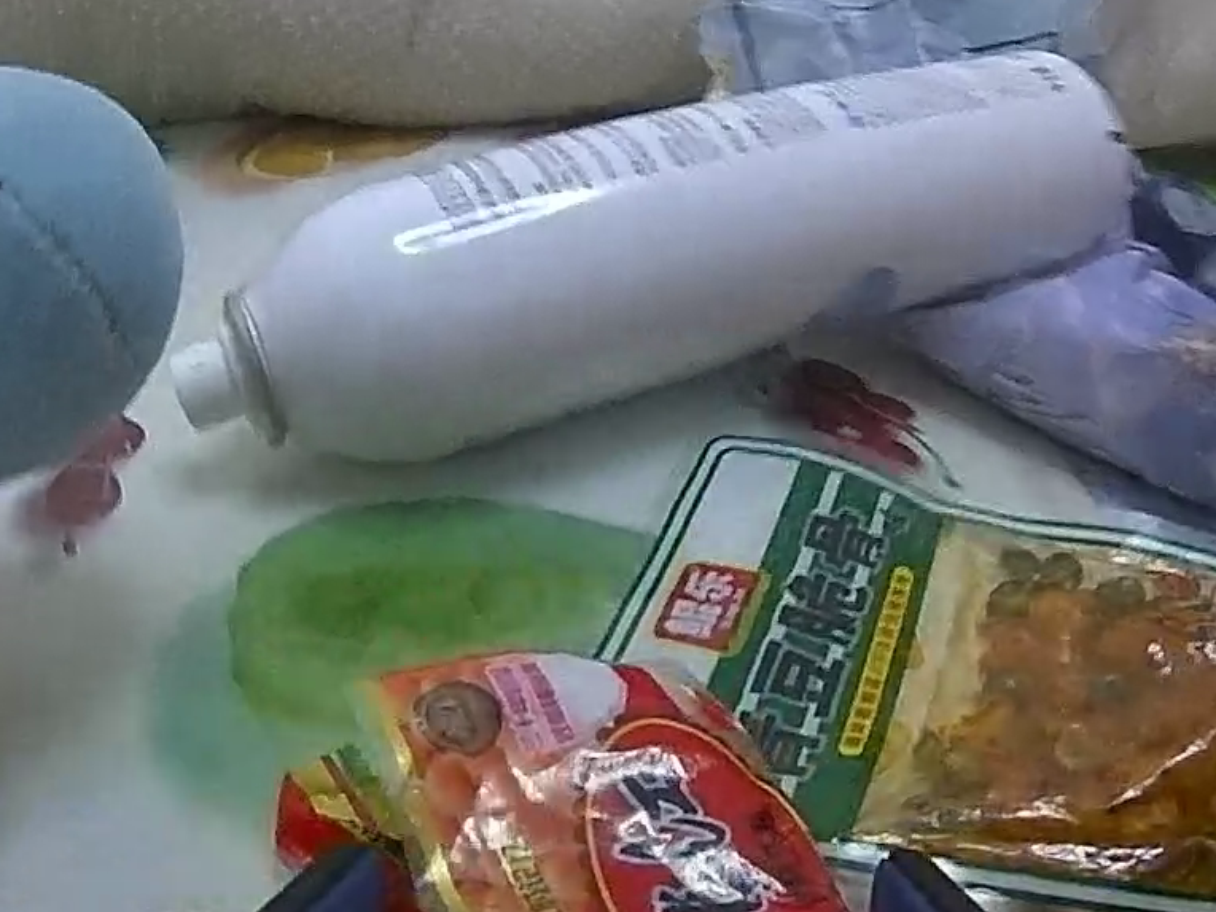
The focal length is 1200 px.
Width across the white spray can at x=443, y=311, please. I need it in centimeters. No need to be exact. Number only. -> 6
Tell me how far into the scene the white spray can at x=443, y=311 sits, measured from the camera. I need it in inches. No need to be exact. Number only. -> 8
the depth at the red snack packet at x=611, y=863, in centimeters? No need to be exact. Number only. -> 14
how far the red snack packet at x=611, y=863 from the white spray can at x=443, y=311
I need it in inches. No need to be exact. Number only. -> 5
